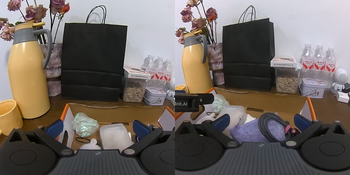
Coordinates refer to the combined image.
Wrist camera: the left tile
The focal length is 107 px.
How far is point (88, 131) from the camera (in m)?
0.25
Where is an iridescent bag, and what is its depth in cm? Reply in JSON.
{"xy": [85, 124], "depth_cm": 25.4}
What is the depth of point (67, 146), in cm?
21.9
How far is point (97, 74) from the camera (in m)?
0.43
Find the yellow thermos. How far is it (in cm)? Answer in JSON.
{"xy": [26, 77], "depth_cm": 26.1}
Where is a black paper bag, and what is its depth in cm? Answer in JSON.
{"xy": [94, 60], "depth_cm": 40.6}
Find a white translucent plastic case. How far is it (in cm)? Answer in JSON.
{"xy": [114, 135], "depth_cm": 22.5}
